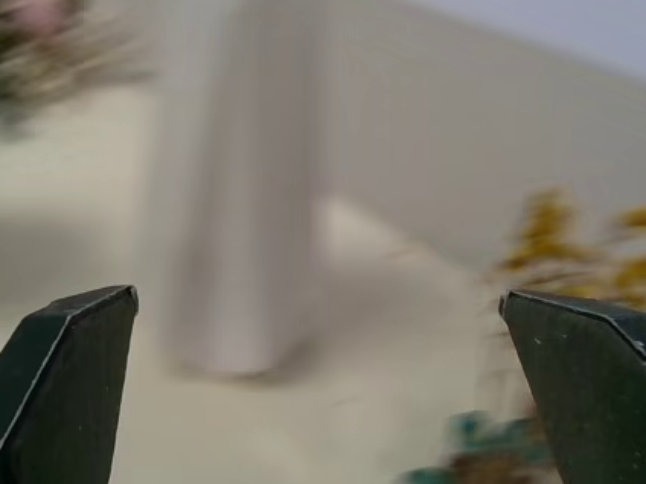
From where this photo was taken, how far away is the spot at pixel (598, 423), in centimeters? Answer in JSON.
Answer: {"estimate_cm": 8}
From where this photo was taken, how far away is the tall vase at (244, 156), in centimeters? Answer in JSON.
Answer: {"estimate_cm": 19}
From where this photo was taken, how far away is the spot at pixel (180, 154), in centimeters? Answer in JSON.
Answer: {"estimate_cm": 20}
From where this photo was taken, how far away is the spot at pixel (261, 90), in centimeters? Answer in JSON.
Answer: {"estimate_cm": 18}
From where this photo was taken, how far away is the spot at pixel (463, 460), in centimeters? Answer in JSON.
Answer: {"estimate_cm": 22}
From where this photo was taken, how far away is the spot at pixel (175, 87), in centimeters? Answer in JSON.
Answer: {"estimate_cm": 19}
